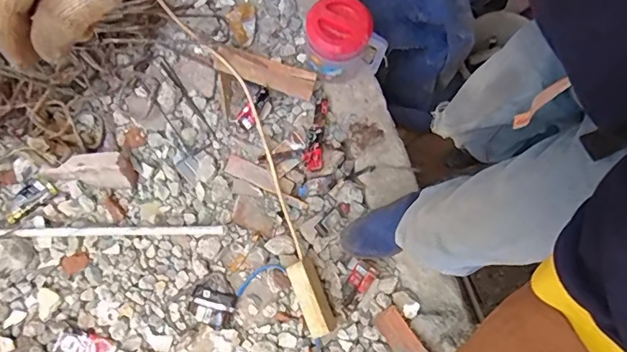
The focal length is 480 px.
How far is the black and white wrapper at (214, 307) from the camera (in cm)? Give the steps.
Edges: (191, 297), (235, 309)
Actual size ≈ 9.4 cm
Size in the image = √((235 - 191)² + (309 - 297)²) = 46 px
Depth = focal length × actual size / size in the image = 480 × 9.4 / 46 = 98.1 cm
